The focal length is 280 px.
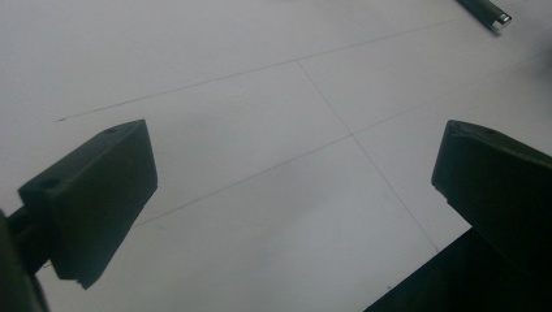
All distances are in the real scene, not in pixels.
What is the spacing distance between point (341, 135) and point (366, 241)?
0.284ft

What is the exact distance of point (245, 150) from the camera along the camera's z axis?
210 mm

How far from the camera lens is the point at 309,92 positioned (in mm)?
252

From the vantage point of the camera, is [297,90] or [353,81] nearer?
[297,90]

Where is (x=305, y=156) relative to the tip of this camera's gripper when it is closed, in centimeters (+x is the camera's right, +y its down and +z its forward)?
(1.8, 0.5, 11.0)

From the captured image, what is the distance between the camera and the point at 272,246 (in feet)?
0.586

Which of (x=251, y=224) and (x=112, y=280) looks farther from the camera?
(x=251, y=224)

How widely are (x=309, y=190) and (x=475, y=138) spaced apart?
137mm

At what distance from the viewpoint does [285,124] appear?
23.0 centimetres

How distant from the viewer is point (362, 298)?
0.573ft

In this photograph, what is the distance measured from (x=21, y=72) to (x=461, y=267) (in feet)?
1.131

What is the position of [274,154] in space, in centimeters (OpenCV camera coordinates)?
(-0.2, -0.2, 21.3)

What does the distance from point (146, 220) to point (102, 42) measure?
0.530 ft

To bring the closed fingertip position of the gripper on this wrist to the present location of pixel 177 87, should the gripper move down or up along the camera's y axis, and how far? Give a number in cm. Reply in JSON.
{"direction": "up", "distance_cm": 5.0}

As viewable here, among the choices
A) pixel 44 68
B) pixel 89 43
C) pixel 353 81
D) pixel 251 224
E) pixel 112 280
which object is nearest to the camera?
pixel 112 280

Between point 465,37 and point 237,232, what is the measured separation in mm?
374

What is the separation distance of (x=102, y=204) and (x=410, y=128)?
0.255 m

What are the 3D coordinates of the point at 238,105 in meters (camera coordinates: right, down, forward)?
(-0.030, -0.041, 0.229)

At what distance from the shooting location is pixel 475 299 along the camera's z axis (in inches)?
7.40

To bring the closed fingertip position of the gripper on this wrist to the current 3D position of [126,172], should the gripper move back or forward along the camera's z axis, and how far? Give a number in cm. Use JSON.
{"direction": "back", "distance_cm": 3.5}

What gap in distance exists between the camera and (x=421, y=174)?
0.233 m

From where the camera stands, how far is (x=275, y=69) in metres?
0.258

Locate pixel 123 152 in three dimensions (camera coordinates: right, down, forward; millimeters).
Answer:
(-38, -1, 71)

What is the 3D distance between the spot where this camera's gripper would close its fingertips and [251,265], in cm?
9.7

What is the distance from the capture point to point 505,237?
66mm

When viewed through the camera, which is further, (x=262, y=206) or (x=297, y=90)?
(x=297, y=90)

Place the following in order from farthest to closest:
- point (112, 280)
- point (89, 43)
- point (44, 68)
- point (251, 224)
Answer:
point (89, 43) > point (44, 68) > point (251, 224) > point (112, 280)
